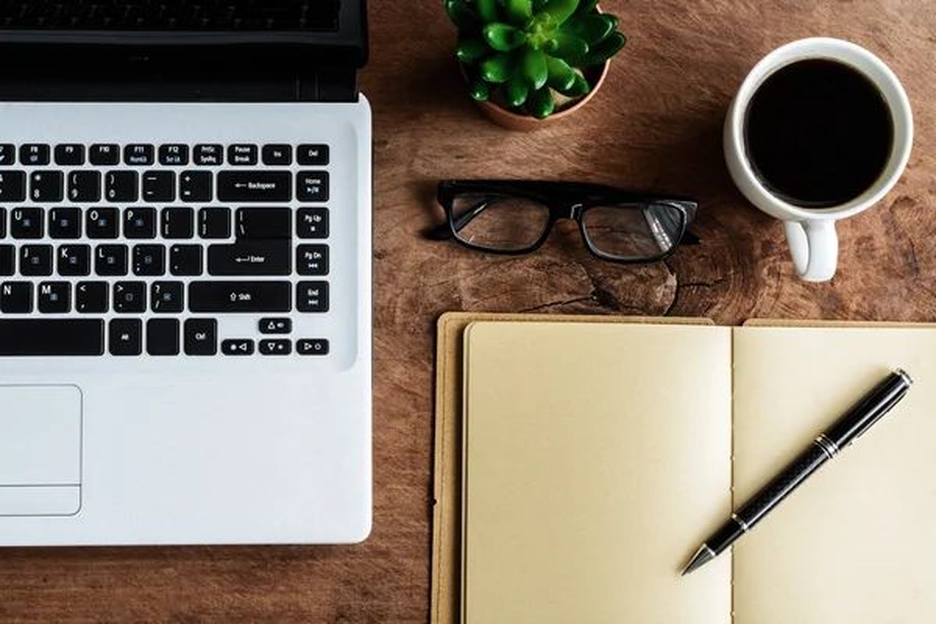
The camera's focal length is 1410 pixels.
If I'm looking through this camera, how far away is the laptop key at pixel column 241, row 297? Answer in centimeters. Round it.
70 cm
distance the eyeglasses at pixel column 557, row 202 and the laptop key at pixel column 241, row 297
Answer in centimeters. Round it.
17 cm
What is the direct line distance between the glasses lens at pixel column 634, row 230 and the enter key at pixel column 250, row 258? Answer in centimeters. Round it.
20 cm
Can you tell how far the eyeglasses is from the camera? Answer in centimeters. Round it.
73 cm
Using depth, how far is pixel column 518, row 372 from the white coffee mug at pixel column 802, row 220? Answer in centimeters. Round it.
16 cm
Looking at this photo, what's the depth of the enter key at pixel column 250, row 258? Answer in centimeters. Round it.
70 cm
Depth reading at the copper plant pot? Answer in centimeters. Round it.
72 cm
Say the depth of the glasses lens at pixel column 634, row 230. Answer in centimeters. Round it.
75 cm
